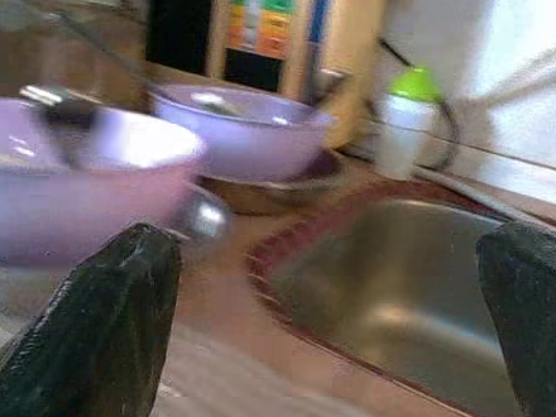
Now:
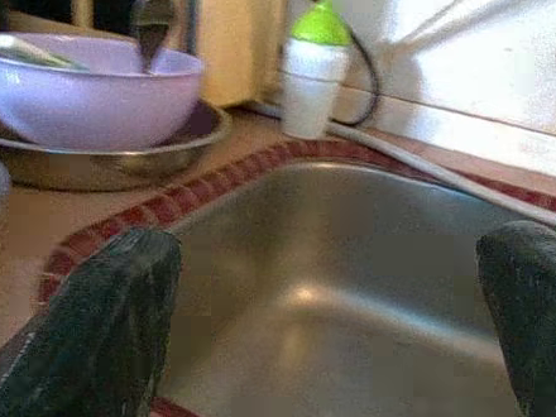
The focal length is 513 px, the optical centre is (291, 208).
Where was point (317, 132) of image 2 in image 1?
[406, 174]
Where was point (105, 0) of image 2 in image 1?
[237, 58]
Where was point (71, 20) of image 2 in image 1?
[203, 72]
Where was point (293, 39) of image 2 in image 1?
[390, 95]
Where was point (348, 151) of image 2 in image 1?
[432, 191]
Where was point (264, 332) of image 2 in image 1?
[356, 346]
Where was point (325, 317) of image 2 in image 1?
[405, 337]
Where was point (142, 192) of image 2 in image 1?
[286, 218]
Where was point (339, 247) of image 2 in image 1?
[420, 275]
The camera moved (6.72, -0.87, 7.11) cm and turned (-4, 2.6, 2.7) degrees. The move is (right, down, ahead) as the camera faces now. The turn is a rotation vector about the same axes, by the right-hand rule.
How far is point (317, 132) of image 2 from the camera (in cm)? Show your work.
Same point in image 1: (406, 174)
Lens distortion: small
Without the rotation = (406, 174) rotated by (4, -2.6, -2.7) degrees = (380, 133)
Parallax in x = 380 - 317 = 63 px
Pixels from centre = 380 - 291 = 89 px
Depth = (focal length * move right - pixels from centre * move ahead) / parallax = (513 * 6.72 - 89 * 7.11) / 63 = (3447.36 - 632.79) / 63 = 2814.57 / 63 = 44.7 cm
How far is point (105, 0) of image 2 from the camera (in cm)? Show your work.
Same point in image 1: (237, 58)
Lens distortion: small
Without the rotation = (237, 58) rotated by (4, -2.6, -2.7) degrees = (204, 21)
Parallax in x = 204 - 105 = 99 px
Pixels from centre = 204 - 291 = -87 px
Depth = (focal length * move right - pixels from centre * move ahead) / parallax = (513 * 6.72 - (-87) * 7.11) / 99 = (3447.36 - (-618.57)) / 99 = 4065.93 / 99 = 41.1 cm
